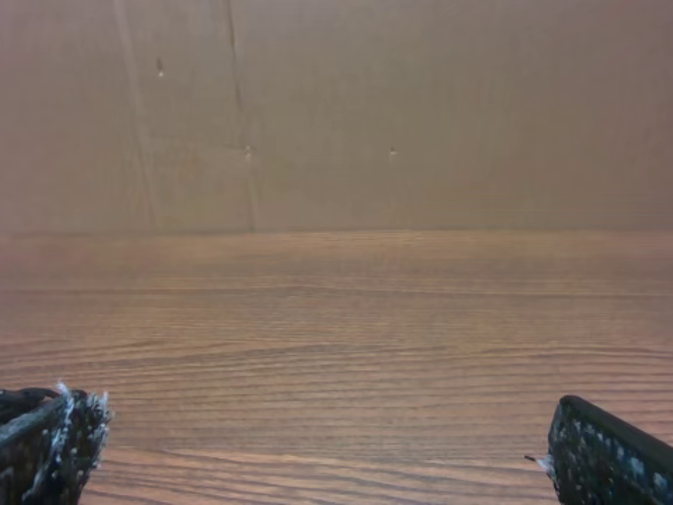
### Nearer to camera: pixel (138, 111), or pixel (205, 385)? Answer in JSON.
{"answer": "pixel (205, 385)"}

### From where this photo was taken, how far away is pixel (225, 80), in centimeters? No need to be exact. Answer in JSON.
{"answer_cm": 57}

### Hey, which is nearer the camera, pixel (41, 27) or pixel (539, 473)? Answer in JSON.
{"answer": "pixel (539, 473)"}

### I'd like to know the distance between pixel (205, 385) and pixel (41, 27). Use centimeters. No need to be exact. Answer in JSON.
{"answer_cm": 50}

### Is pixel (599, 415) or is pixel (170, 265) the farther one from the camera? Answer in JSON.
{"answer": "pixel (170, 265)"}

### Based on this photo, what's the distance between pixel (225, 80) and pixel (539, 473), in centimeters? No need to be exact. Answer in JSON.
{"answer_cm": 53}

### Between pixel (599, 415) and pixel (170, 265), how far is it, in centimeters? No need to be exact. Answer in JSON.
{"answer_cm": 55}

